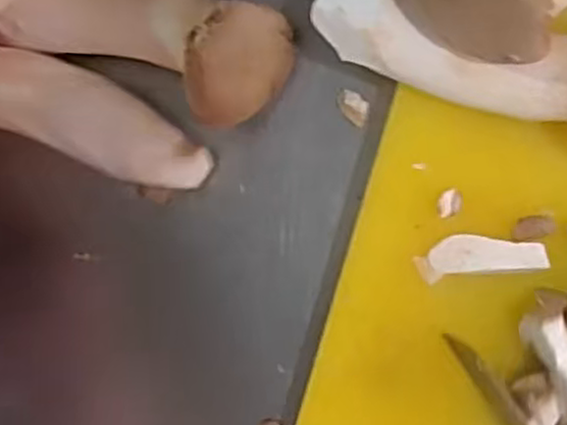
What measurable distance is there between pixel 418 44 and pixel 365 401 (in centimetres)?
15.8

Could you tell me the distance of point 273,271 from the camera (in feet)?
1.246

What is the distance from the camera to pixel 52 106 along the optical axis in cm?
35.8

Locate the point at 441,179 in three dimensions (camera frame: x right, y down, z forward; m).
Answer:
(0.070, -0.014, 0.332)

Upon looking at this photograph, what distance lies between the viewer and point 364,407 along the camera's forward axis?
13.58 inches

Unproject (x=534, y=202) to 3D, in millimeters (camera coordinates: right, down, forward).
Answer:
(111, -4, 325)

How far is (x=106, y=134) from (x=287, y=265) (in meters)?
0.097

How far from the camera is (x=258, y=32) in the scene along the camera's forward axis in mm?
338

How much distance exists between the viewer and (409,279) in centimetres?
33.8

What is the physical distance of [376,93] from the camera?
36.1 cm

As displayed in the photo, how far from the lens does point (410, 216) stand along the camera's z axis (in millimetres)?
337

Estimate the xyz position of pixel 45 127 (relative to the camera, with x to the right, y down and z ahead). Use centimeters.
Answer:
(-9.3, -3.6, 35.5)

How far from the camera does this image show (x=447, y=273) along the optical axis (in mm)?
334

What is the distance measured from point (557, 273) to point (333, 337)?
10.3 cm

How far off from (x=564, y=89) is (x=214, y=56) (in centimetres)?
14.2

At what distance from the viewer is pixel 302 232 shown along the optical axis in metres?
0.370

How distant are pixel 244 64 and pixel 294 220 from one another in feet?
0.252
